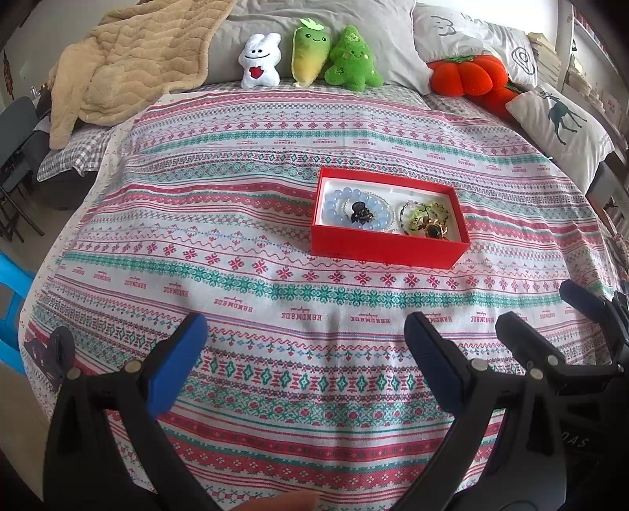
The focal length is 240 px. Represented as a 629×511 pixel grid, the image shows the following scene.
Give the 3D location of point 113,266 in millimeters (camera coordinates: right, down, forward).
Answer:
(-256, 26, 252)

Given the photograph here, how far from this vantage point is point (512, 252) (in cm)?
26.1

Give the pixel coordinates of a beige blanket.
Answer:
[130, 59]

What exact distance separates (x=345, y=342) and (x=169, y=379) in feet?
0.58

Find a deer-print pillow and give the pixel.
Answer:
(558, 122)

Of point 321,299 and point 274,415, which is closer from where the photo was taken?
point 274,415

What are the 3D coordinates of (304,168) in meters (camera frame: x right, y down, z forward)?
(0.000, -0.117, 0.347)

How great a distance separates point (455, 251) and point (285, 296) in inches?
7.53

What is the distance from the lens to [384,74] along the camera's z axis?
57.6 cm

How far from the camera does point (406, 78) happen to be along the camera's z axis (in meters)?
0.59

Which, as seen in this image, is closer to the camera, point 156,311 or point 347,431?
point 347,431

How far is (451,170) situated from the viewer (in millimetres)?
365

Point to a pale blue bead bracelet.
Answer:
(334, 204)

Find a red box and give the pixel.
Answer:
(385, 250)

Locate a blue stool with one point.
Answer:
(11, 267)

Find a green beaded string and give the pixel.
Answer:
(429,210)

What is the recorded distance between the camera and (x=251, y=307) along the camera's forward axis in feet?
0.78

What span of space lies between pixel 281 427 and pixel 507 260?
0.35m

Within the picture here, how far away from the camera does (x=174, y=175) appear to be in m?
0.36

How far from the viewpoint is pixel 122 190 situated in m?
0.34

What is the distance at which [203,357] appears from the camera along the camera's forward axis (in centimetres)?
20.3

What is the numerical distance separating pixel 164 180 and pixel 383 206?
353 millimetres

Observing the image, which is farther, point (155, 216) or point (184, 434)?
point (155, 216)
